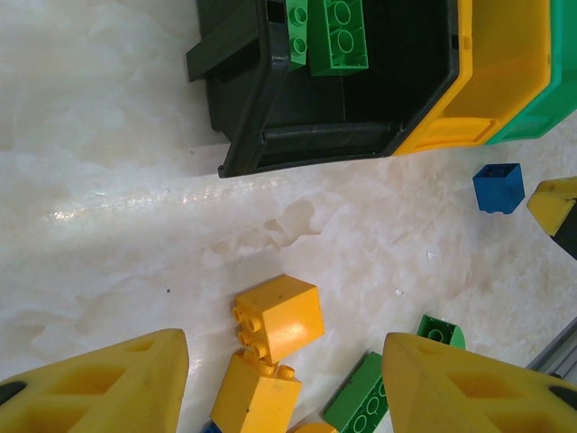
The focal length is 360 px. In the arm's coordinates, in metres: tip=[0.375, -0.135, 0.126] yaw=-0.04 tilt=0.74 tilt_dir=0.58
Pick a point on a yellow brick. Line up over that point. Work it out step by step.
Yellow brick: pixel (279, 316)
Spot straight below the gripper: (156, 276)
Offset right in the picture: about 0.057 m
Offset up in the picture: about -0.023 m
Picture right, in the arm's axes = (cos(yaw), sin(yaw)) = (cos(-0.04), sin(-0.04)) = (0.999, -0.040)
Picture up, in the arm's axes = (-sin(yaw), cos(yaw)) = (0.040, 0.999)
Move = offset right * picture right + offset up * picture up = 0.057 * (0.999, -0.040) + (-0.023) * (0.040, 0.999) = (0.056, -0.025) m
Target = tip + move = (0.375, -0.135) + (0.056, -0.025) = (0.431, -0.160) m
Length of the move = sqrt(0.056^2 + (-0.025)^2) = 0.061 m
Already lined up (within 0.02 m)? 0.061 >= 0.02, so no
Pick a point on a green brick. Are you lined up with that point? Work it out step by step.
Green brick: pixel (357, 409)
Spot straight below the gripper: (156, 276)
Offset right in the picture: about 0.131 m
Offset up in the picture: about -0.107 m
Picture right, in the arm's axes = (cos(yaw), sin(yaw)) = (cos(-0.04), sin(-0.04)) = (0.999, -0.040)
Picture up, in the arm's axes = (-sin(yaw), cos(yaw)) = (0.040, 0.999)
Move = offset right * picture right + offset up * picture up = 0.131 * (0.999, -0.040) + (-0.107) * (0.040, 0.999) = (0.127, -0.112) m
Target = tip + move = (0.375, -0.135) + (0.127, -0.112) = (0.502, -0.247) m
Length of the move = sqrt(0.127^2 + (-0.112)^2) = 0.169 m
Lined up (within 0.02 m)? 0.169 >= 0.02, so no
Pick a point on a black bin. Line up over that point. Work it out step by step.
Black bin: pixel (407, 60)
Spot straight below the gripper: (156, 276)
Offset right in the picture: about 0.123 m
Offset up in the picture: about 0.119 m
Picture right, in the arm's axes = (cos(yaw), sin(yaw)) = (cos(-0.04), sin(-0.04)) = (0.999, -0.040)
Picture up, in the arm's axes = (-sin(yaw), cos(yaw)) = (0.040, 0.999)
Move = offset right * picture right + offset up * picture up = 0.123 * (0.999, -0.040) + 0.119 * (0.040, 0.999) = (0.128, 0.114) m
Target = tip + move = (0.375, -0.135) + (0.128, 0.114) = (0.503, -0.021) m
Length of the move = sqrt(0.128^2 + 0.114^2) = 0.171 m
Already lined up (within 0.02 m)? 0.171 >= 0.02, so no
